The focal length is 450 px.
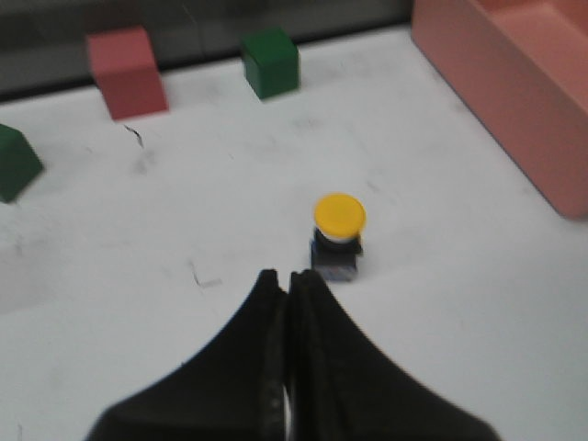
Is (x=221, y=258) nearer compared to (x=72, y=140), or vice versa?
(x=221, y=258)

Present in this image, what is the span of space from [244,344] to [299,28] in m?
0.528

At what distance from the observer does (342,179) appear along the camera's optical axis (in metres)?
0.445

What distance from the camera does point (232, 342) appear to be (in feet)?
0.271

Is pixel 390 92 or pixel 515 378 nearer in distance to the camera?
pixel 515 378

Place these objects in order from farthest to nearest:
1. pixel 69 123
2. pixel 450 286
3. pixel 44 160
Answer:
pixel 69 123
pixel 44 160
pixel 450 286

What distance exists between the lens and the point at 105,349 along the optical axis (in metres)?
0.338

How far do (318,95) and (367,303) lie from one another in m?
0.259

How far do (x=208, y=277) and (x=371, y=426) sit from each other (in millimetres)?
331

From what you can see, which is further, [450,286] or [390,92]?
[390,92]

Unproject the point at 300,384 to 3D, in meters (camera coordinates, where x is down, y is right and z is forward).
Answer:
(0.037, 0.001, 0.091)

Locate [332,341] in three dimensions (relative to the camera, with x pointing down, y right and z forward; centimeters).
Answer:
(2.7, 0.7, 8.5)

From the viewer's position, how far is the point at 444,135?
1.572 ft

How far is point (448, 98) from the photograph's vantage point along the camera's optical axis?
512 mm

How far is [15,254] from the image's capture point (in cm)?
38.7

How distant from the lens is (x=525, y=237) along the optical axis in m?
0.404

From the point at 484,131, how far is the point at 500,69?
0.073m

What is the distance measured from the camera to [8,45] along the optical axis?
0.456 m

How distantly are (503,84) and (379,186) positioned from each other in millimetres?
152

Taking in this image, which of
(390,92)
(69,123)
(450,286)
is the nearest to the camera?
(450,286)

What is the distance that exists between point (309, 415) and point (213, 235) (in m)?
0.332

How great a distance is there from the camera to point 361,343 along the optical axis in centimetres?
8.5

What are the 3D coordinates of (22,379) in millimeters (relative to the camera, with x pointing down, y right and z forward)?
(128, -194, 323)
